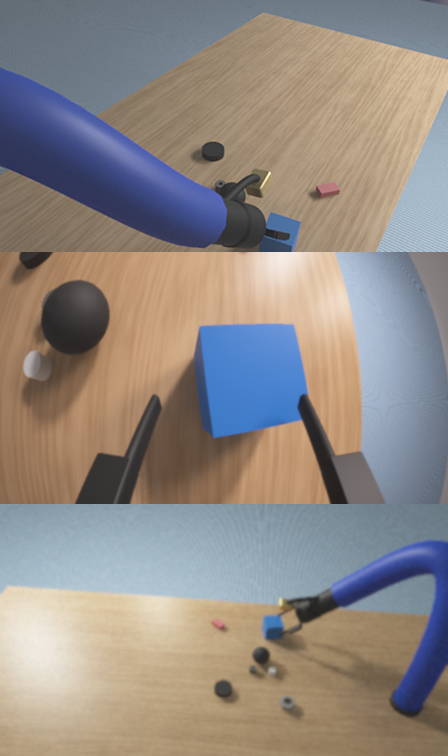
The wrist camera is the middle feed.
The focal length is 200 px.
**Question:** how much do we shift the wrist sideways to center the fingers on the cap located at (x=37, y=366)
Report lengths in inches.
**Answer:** Roughly 6.1 inches to the left for the cap located at (x=37, y=366).

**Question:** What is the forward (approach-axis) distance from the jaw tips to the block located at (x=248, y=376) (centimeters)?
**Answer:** Around 1.1 centimeters to go.

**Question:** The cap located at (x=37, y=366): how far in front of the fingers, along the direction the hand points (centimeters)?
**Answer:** Roughly 1.9 centimeters.

